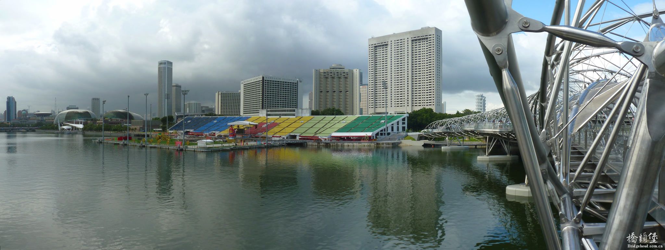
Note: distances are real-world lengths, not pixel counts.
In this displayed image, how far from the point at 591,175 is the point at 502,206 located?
4.68 m

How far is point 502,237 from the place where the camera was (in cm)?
1335

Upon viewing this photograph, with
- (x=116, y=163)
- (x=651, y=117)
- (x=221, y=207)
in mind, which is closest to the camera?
(x=651, y=117)

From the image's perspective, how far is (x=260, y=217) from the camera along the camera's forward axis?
51.0 feet

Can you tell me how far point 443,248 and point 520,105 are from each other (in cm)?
827

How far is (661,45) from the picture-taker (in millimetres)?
4449

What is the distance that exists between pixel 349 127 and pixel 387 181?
4618cm

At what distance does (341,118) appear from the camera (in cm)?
7869

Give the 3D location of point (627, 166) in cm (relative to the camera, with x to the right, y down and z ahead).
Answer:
(386, 54, 497)

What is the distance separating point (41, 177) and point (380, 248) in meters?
24.6

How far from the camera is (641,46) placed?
4.56 meters

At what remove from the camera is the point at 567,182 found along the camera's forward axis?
955cm

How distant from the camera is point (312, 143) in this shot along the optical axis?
205 feet

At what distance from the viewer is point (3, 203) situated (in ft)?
57.5

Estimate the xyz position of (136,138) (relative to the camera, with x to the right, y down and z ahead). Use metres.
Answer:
(-35.78, 2.52, 69.50)

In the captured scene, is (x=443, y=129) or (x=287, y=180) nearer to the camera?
(x=287, y=180)

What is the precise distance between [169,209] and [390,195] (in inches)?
430

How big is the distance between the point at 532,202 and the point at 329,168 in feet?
52.5

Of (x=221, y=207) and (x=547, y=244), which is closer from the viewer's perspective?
(x=547, y=244)

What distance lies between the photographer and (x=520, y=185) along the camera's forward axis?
21391mm

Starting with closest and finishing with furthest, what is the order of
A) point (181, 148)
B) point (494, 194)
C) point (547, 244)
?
point (547, 244) < point (494, 194) < point (181, 148)

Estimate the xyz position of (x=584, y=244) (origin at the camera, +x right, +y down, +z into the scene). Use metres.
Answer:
(4.62, 2.19, 6.98)

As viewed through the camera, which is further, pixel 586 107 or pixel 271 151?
pixel 271 151
